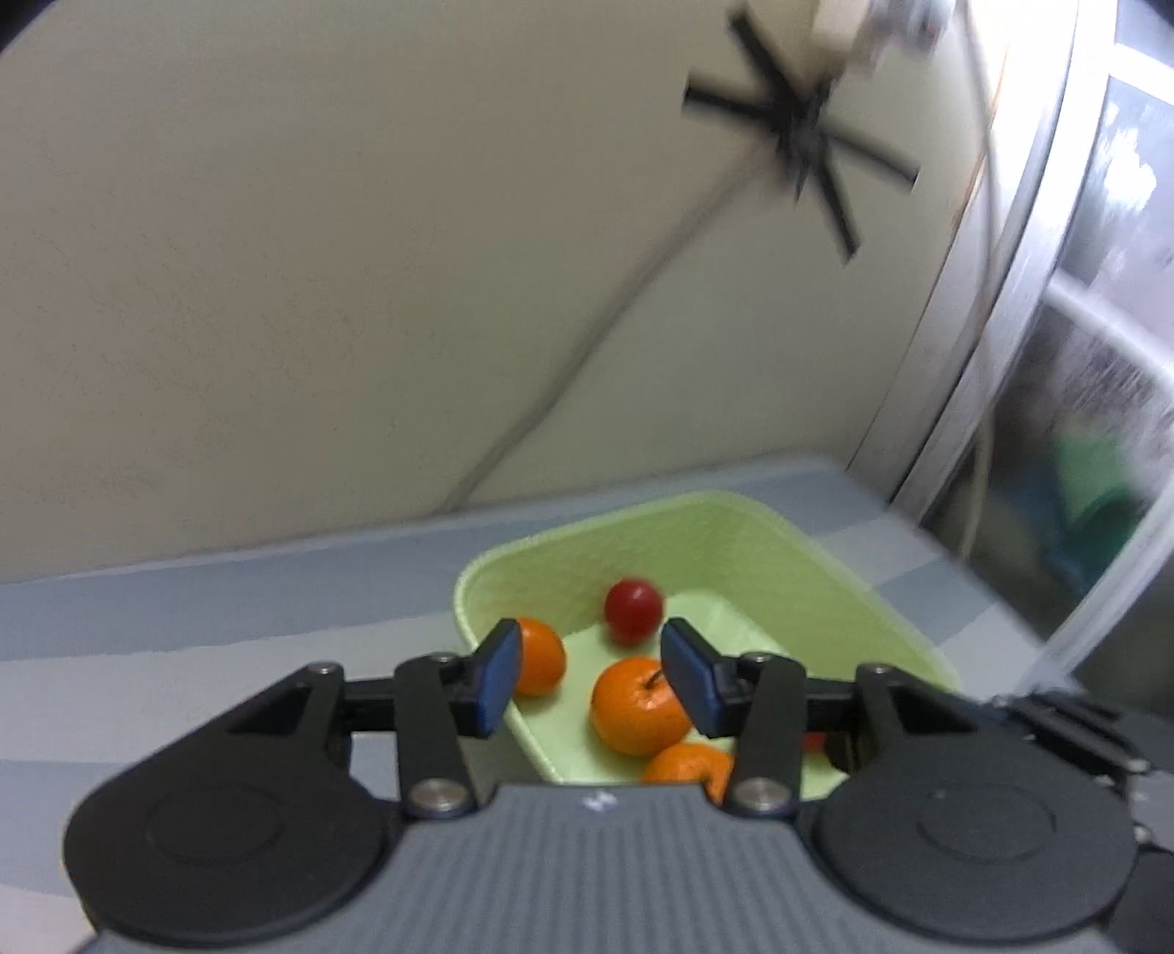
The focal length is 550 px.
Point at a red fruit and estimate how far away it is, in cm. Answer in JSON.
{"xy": [632, 610], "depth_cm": 23.7}
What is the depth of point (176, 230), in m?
0.148
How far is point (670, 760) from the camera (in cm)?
17.2
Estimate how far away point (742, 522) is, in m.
0.279
